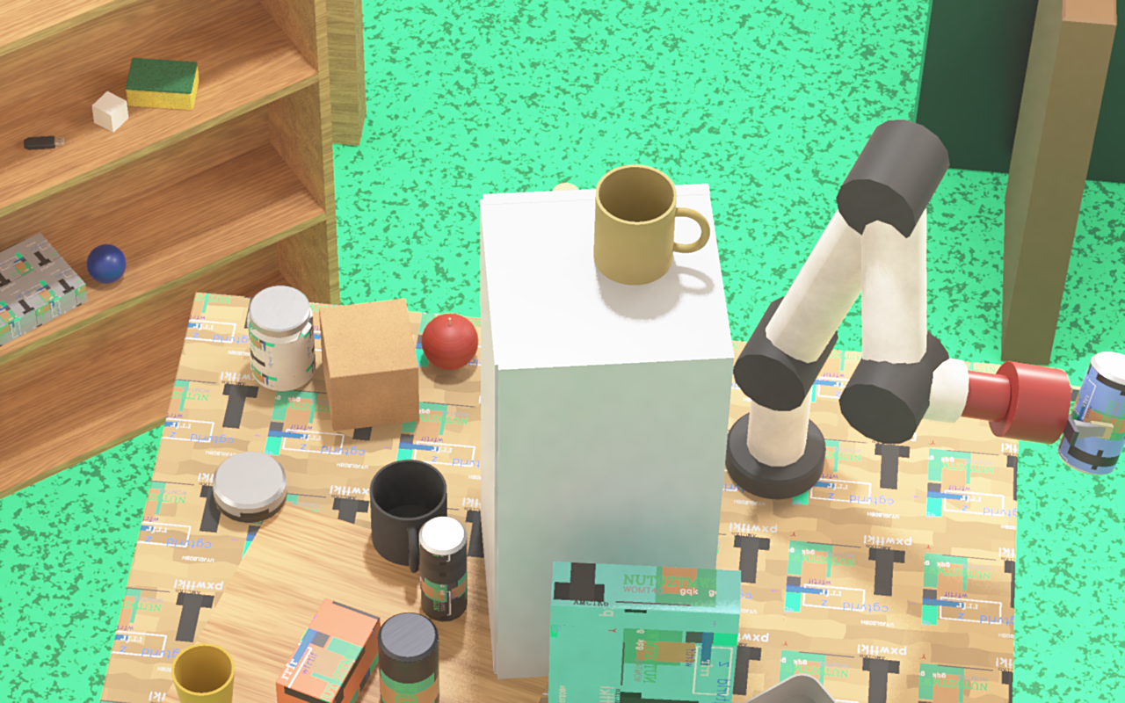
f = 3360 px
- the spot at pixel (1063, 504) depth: 16 feet
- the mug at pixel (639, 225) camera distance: 11 feet
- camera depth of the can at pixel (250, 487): 13 feet
